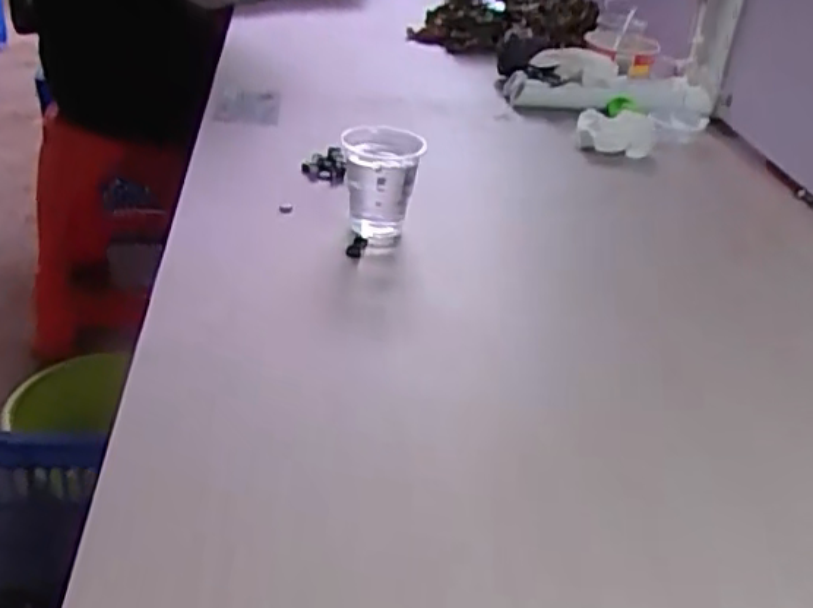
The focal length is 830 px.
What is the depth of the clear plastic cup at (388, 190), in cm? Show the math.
Edge pixels: (378, 125), (386, 247)
Physical size ~ 9.9 cm
Apparent size = sqrt((386 - 378)**2 + (247 - 125)**2) = 122 px
Depth = focal length * physical size / apparent size = 830 * 9.9 / 122 = 67.4 cm
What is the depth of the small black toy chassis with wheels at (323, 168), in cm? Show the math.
Edge pixels: (300, 167), (345, 167)
Physical size ~ 4.1 cm
Apparent size = 345 - 300 = 45 px
Depth = focal length * physical size / apparent size = 830 * 4.1 / 45 = 75.6 cm
